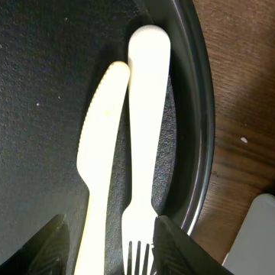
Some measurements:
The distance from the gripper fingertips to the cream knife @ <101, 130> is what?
Roughly 6.3 cm
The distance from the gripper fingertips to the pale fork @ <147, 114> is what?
Roughly 6.7 cm
